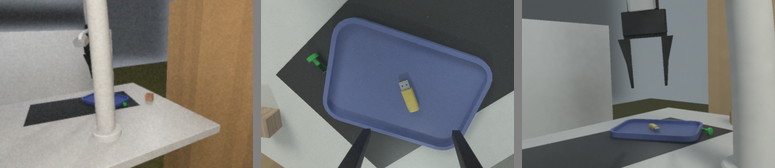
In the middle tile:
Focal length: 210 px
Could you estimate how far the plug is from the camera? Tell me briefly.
It's 265 millimetres away.
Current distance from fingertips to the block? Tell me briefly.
215 millimetres from the fingertips.
